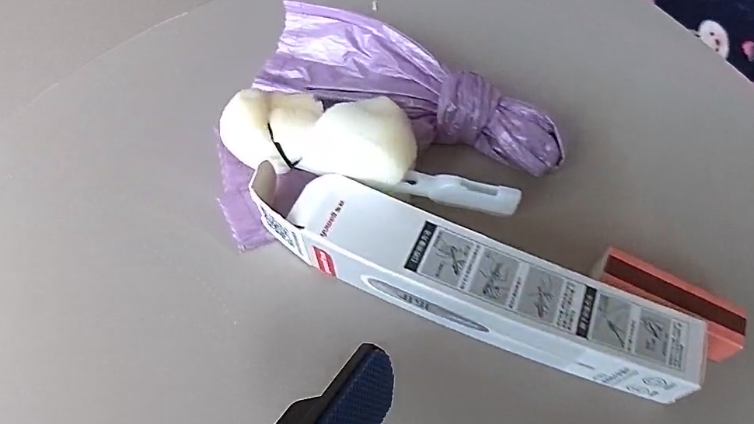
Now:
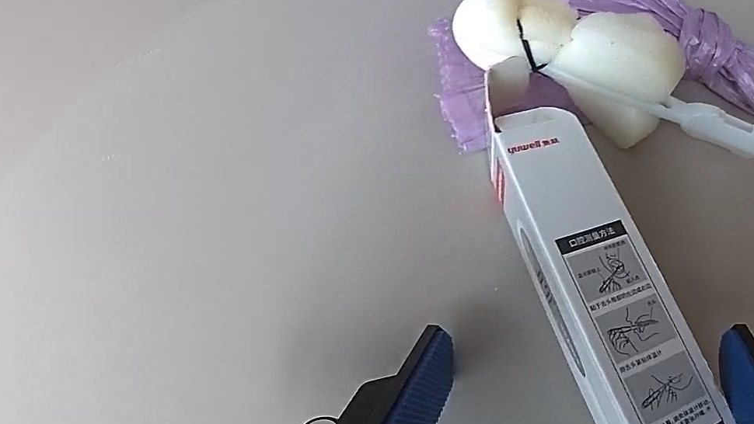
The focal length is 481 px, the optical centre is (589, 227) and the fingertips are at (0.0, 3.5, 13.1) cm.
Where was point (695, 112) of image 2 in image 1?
[440, 184]
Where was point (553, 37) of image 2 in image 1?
[300, 134]
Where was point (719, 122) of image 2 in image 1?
[463, 190]
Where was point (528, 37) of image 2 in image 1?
[278, 139]
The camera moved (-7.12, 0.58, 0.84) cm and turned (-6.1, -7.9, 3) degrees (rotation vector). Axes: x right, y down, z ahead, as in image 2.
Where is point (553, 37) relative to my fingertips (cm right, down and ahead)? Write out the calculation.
In image 1: (300, 134)
Lens distortion: too large to triangulate
Depth by eye ≈ 13.6 cm
Right of the camera ≈ -1.1 cm
Down from the camera ≈ -5.7 cm
Offset = (right, down, depth) - fingertips = (-1.1, -5.7, 13.6) - (0.0, 3.5, 13.1) = (-1.1, -9.2, 0.5) cm
Between the fingers? no
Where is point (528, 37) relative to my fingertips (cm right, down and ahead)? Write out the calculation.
In image 1: (278, 139)
Lens distortion: too large to triangulate
Depth by eye ≈ 13.5 cm
Right of the camera ≈ -1.8 cm
Down from the camera ≈ -5.7 cm
Offset = (right, down, depth) - fingertips = (-1.8, -5.7, 13.5) - (0.0, 3.5, 13.1) = (-1.8, -9.2, 0.4) cm
Between the fingers? no
